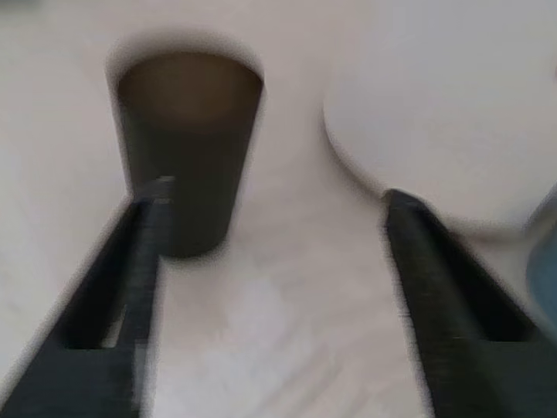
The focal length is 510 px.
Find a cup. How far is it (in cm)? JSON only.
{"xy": [188, 149], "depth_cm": 25.0}
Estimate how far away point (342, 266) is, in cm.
34.0
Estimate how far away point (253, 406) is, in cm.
26.8
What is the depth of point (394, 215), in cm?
12.1
